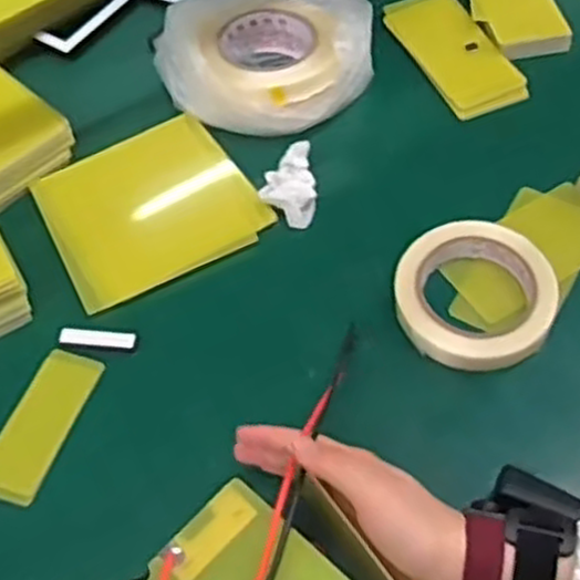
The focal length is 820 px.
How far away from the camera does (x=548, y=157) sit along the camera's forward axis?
0.65m

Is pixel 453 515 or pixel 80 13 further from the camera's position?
pixel 80 13

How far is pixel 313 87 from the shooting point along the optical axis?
66.3 centimetres

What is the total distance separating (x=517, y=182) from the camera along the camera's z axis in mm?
643

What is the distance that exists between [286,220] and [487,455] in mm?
233

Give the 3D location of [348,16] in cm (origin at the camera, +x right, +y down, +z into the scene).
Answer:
(4.8, -22.4, 66.2)

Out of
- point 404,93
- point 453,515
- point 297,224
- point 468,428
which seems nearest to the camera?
point 453,515

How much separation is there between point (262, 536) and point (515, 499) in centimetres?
14.3

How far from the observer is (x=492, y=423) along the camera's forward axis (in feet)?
1.75

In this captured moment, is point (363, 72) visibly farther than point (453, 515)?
Yes

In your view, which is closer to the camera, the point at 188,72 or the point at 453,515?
the point at 453,515

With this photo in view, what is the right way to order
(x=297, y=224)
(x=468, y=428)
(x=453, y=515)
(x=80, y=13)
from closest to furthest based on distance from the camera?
(x=453, y=515), (x=468, y=428), (x=297, y=224), (x=80, y=13)

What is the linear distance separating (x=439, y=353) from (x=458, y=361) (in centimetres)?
1.4

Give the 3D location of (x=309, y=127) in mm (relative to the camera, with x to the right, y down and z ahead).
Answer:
(17, -134, 672)

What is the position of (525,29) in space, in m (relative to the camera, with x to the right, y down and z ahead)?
(0.210, -0.233, 0.713)

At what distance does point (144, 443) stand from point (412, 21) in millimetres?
441

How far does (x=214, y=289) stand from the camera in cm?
59.7

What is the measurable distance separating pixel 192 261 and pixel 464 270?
0.20 m

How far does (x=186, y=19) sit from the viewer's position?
0.69m

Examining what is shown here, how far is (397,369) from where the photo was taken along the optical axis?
0.56 m

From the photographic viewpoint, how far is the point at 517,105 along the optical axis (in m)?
0.69

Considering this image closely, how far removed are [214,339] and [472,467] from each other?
0.20 m

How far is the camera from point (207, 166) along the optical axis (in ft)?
2.17
